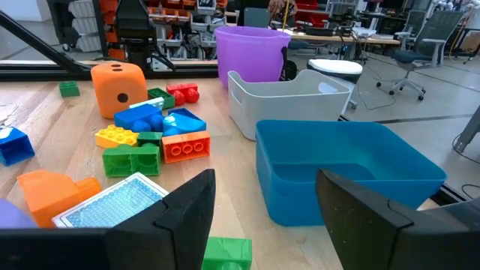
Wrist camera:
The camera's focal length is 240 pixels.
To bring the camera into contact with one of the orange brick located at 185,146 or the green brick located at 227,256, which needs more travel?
The orange brick
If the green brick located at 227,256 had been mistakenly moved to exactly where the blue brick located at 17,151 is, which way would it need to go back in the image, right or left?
Right
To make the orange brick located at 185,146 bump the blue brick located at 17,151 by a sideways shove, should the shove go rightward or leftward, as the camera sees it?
Leftward
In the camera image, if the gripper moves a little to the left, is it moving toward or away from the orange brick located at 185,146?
Toward
